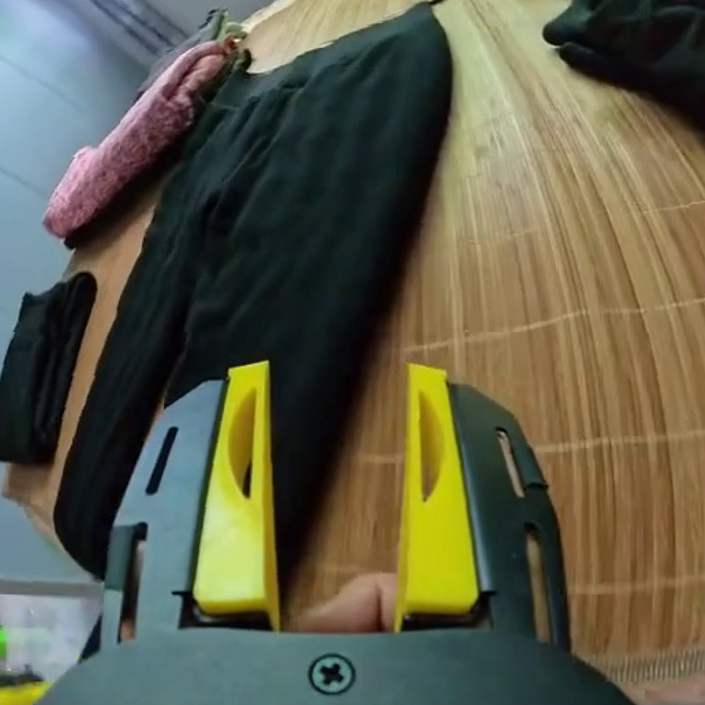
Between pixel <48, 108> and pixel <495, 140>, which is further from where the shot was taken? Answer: pixel <48, 108>
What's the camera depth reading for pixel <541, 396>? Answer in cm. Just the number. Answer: 18.4
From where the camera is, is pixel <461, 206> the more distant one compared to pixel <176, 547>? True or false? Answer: True
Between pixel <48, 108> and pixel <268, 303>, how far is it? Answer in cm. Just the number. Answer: 210.4
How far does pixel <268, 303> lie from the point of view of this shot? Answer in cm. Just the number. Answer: 29.9
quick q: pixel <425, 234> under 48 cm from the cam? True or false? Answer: True
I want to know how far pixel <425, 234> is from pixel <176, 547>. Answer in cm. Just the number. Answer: 25.7
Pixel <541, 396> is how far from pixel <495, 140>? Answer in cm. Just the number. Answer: 21.5
